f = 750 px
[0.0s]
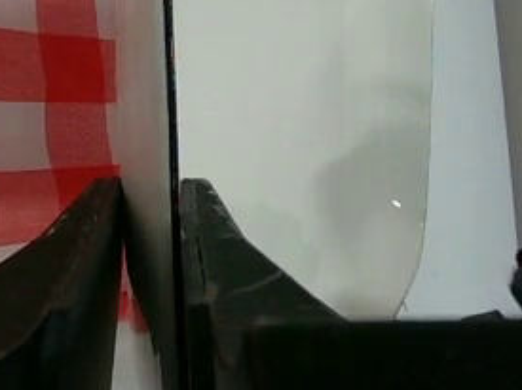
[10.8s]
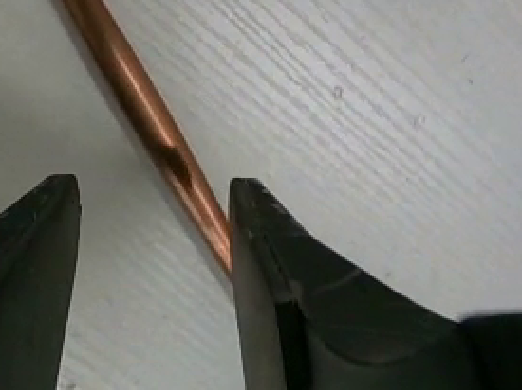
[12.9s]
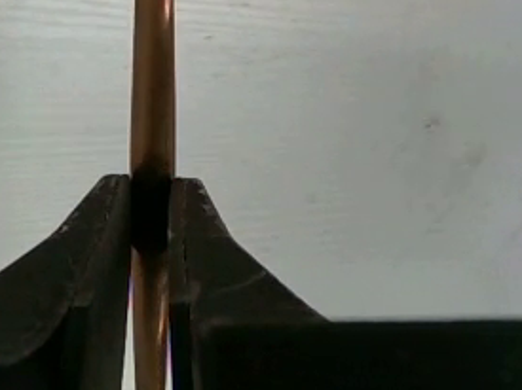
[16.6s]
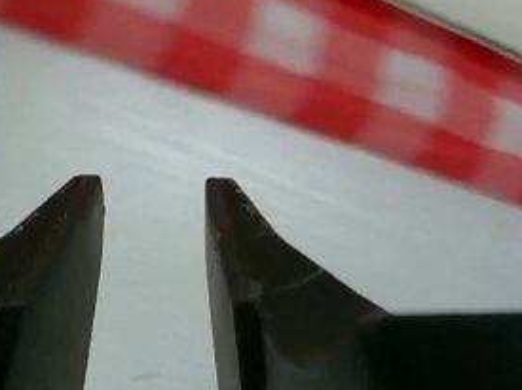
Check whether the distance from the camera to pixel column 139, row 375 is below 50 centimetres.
yes
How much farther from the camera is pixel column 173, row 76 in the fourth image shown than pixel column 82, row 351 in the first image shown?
22 centimetres
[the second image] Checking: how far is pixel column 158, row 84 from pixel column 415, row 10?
7 centimetres
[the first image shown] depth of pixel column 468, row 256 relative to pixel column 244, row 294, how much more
55 centimetres
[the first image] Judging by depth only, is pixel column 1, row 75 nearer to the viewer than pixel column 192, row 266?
no
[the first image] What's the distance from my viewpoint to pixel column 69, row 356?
7 centimetres
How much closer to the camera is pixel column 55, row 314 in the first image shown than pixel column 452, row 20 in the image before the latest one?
27 centimetres
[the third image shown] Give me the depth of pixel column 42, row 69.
26 centimetres
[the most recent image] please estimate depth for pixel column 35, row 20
27 centimetres
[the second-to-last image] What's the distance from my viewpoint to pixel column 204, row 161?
30 centimetres
